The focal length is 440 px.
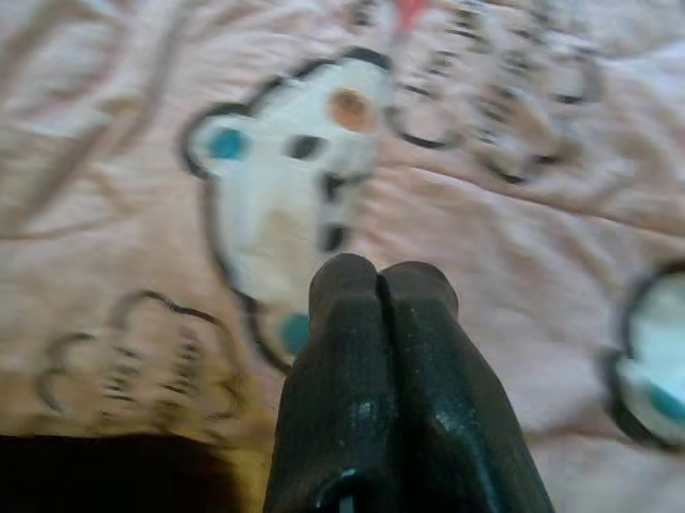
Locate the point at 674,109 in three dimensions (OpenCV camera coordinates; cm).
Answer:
(19.6, -8.8, 24.9)

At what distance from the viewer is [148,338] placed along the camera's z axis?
0.864 ft

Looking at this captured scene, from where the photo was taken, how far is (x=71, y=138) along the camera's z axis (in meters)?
0.274

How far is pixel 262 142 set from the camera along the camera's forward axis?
27.6cm

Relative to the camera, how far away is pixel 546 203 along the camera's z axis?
0.797 ft

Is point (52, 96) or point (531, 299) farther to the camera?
point (52, 96)

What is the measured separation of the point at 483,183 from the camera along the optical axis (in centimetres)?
24.3

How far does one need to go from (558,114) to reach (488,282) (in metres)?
0.106

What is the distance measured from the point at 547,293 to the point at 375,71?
0.173 meters

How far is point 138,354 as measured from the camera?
0.868 ft

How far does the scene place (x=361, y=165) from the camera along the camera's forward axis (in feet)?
0.855

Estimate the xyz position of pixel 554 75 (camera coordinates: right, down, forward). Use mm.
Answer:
(125, -107, 248)

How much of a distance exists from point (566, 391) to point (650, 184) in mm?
124

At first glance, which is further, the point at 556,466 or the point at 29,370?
the point at 29,370

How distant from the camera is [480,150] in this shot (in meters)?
0.235

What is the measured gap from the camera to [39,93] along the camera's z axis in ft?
0.874

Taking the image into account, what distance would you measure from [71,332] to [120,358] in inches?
1.32

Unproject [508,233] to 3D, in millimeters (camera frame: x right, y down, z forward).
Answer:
(94, -14, 241)

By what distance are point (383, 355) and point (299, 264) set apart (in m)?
0.192

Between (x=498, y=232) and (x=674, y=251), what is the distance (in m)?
0.098

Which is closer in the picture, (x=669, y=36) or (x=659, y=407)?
(x=659, y=407)
